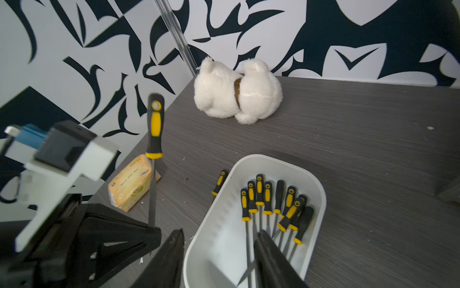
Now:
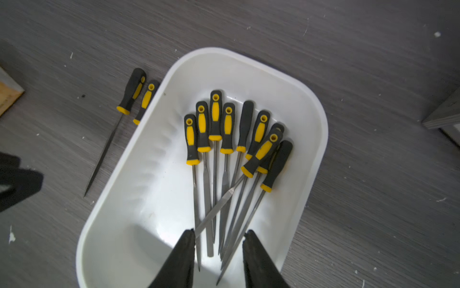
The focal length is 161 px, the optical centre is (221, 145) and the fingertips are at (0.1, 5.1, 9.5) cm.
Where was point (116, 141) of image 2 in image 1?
[201, 204]
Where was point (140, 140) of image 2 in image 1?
[217, 204]
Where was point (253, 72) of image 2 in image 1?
[279, 165]
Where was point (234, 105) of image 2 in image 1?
[271, 182]
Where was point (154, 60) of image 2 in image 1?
[225, 158]
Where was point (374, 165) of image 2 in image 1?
[397, 231]
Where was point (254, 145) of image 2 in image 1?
[286, 209]
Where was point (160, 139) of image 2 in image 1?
[227, 203]
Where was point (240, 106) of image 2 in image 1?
[275, 183]
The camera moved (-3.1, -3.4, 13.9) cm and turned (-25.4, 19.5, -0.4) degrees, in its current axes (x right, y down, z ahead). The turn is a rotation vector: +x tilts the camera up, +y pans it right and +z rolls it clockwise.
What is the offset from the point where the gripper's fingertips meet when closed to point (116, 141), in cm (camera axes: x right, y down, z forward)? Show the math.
Match in image 1: (201, 204)
Lens distortion: small
Without the rotation = (201, 204) rotated by (25.4, -19.5, 0.4) degrees = (143, 131)
Shift in x = 143 − 116 = 27 px
Pixels from centre = 143 − 221 = -78 px
Depth = (focal length × move right − pixels from centre × move ahead) / shift = (161 × (-3.1) − (-78) × 13.9) / 27 = (-499.1 − (-1084.2)) / 27 = 585.1 / 27 = 21.7 cm
Right of the camera = (x − centre x) × depth / focal length = (116 − 221) × 21.7 / 161 = -14.2 cm
Down from the camera = (y − centre y) × depth / focal length = (141 − 145) × 21.7 / 161 = -0.5 cm
Offset = (right, down, depth) − fingertips = (-14.2, -0.5, 21.7) − (0.1, 5.1, 9.5) = (-14.3, -5.6, 12.2) cm
Between the fingers? no
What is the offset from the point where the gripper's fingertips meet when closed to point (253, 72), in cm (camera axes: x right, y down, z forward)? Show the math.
Match in image 1: (279, 165)
Lens distortion: small
Without the rotation = (279, 165) rotated by (25.4, -19.5, 0.4) degrees = (222, 92)
Shift in x = 222 − 253 = -31 px
Pixels from centre = 222 − 221 = 1 px
Depth = (focal length × move right − pixels from centre × move ahead) / shift = (161 × (-3.1) − 1 × 13.9) / (-31) = (-499.1 − 13.9) / (-31) = -513 / (-31) = 16.5 cm
Right of the camera ≈ 3.3 cm
Down from the camera ≈ -6.9 cm
Offset = (right, down, depth) − fingertips = (3.3, -6.9, 16.5) − (0.1, 5.1, 9.5) = (3.2, -12.0, 7.0) cm
Between the fingers? no
